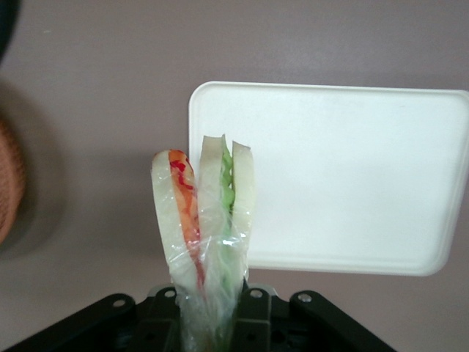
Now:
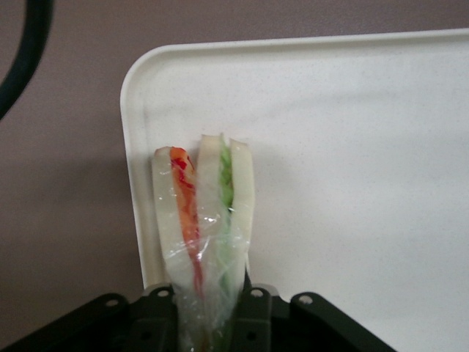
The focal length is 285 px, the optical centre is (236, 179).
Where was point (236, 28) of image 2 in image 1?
[244, 74]
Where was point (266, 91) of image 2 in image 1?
[256, 104]
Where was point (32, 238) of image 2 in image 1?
[137, 164]
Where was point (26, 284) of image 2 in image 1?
[131, 187]
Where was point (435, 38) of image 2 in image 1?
[334, 88]
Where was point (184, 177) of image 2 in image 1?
moved
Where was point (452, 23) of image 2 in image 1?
[342, 82]
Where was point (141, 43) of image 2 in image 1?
[200, 77]
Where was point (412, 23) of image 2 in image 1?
[324, 80]
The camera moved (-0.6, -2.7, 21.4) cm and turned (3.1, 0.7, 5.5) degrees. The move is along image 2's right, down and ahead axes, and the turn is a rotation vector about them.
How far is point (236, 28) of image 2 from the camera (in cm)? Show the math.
In image 1: (244, 74)
Lens distortion: small
With the camera's turn undone = (244, 74) rotated by (-3.1, -0.7, -5.5) degrees = (231, 91)
Disparity in y = 91 - 28 = 63 px
Pixels from centre = 91 - 179 = -88 px
Depth = (focal length × move down - pixels from centre × move ahead) / disparity = (285 × (-2.7) - (-88) × 21.4) / 63 = (-769.5 - (-1883.2)) / 63 = 1113.7 / 63 = 17.7 cm
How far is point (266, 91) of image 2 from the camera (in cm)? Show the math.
In image 1: (256, 104)
Lens distortion: small
With the camera's turn undone = (256, 104) rotated by (-3.1, -0.7, -5.5) degrees = (246, 119)
Disparity in y = 119 - 91 = 28 px
Pixels from centre = 119 - 179 = -60 px
Depth = (focal length × move down - pixels from centre × move ahead) / disparity = (285 × (-2.7) - (-60) × 21.4) / 28 = (-769.5 - (-1284)) / 28 = 514.5 / 28 = 18.4 cm
